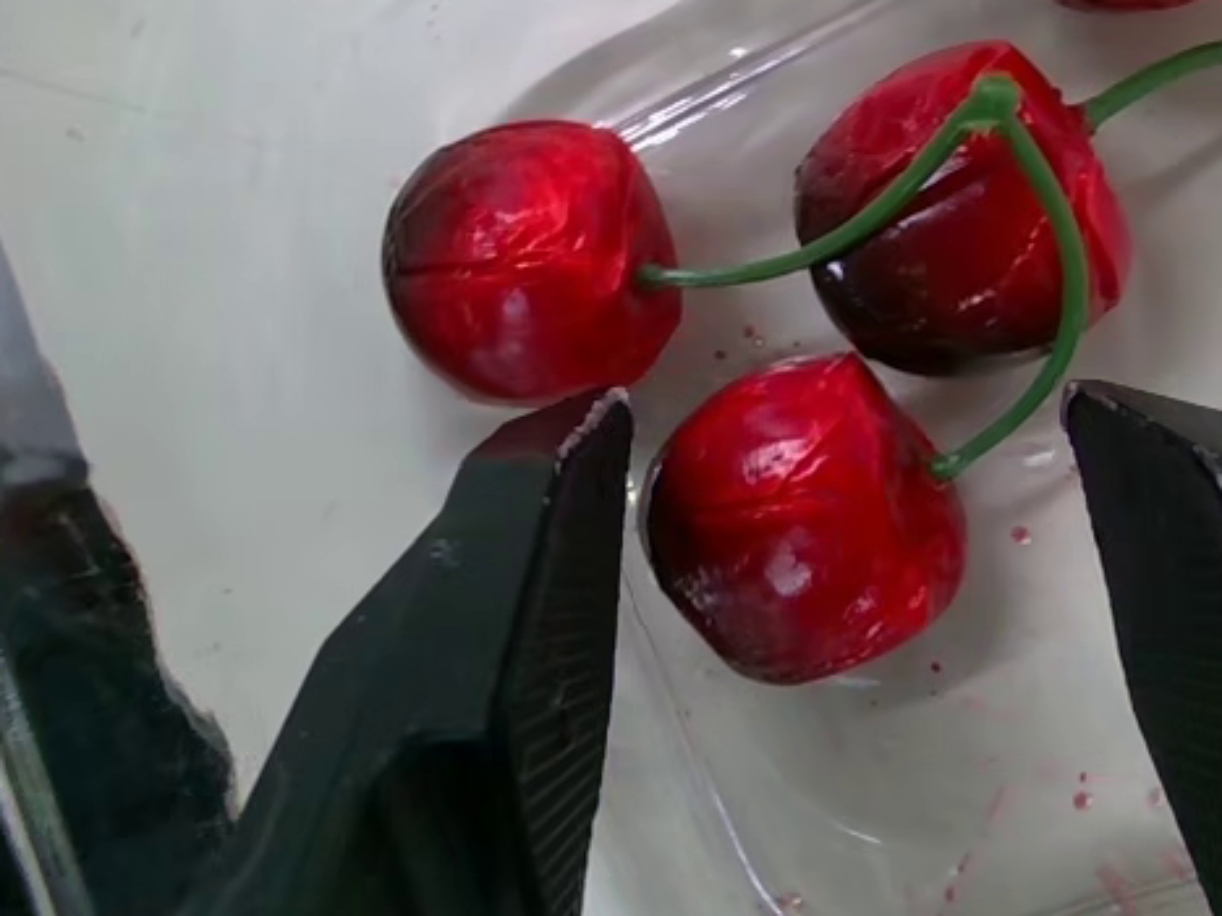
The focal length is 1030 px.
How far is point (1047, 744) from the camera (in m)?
0.111
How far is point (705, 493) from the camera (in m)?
0.097
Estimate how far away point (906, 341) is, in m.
0.098
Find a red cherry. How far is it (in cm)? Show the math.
Pixel: (802, 522)
Endpoints: (717, 396), (887, 651)
Apparent size = sqrt((887 - 717)^2 + (651 - 396)^2) = 306 px
Actual size ≈ 3.0 cm
Depth = focal length * actual size / apparent size = 1030 * 3.0 / 306 = 10.1 cm
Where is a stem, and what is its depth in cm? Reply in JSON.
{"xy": [1076, 265], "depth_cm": 9.1}
